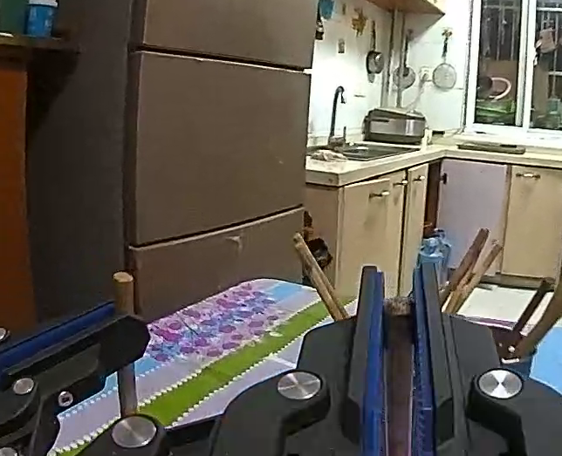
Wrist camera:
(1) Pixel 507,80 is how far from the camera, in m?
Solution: 3.249 m
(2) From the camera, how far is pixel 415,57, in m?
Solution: 3.378 m
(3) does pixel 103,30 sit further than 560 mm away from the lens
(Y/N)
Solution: Y
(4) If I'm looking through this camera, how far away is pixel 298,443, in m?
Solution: 0.075 m
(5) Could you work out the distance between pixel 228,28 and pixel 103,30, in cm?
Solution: 25.7 cm
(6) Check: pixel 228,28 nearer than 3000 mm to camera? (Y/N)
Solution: Y
